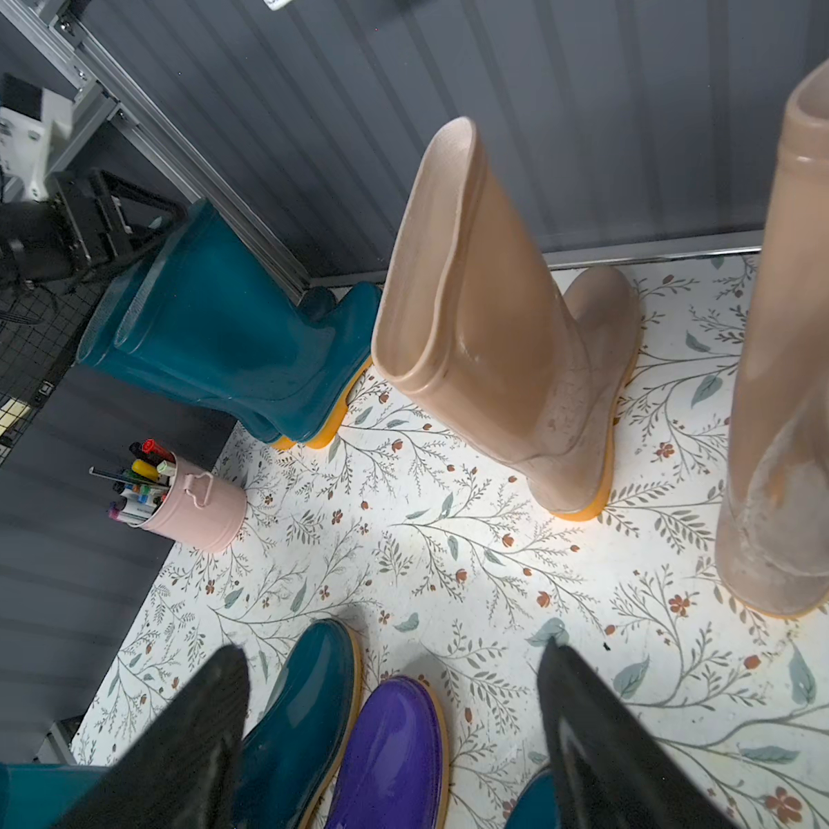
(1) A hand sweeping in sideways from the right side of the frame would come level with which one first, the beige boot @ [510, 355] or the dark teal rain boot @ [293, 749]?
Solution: the beige boot
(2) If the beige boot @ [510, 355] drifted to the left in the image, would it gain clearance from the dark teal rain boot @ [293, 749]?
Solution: no
